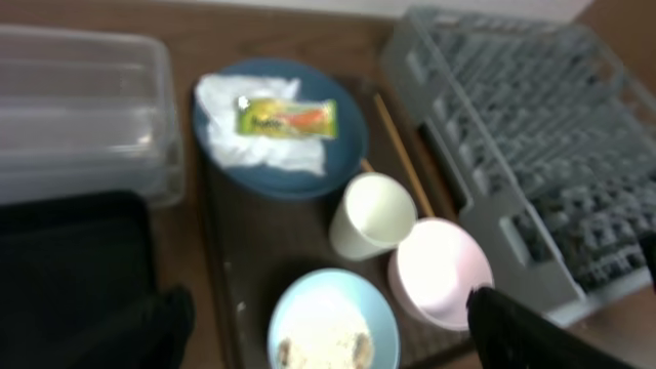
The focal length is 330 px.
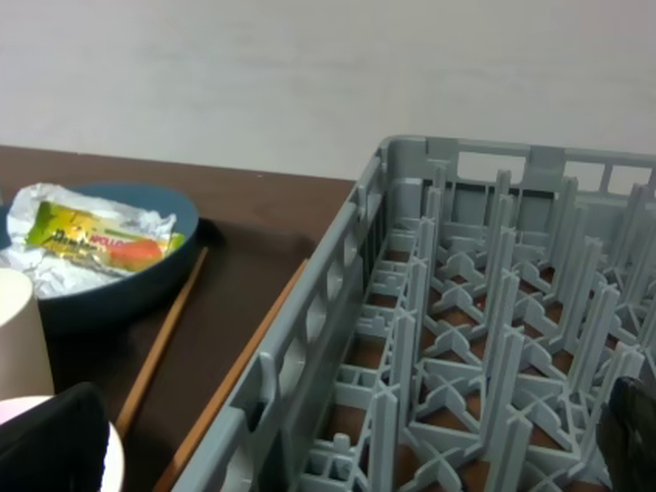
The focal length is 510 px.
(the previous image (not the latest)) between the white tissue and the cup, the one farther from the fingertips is the white tissue.
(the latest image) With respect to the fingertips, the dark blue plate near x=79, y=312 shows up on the left side of the frame.
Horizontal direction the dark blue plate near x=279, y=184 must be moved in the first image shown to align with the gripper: right.
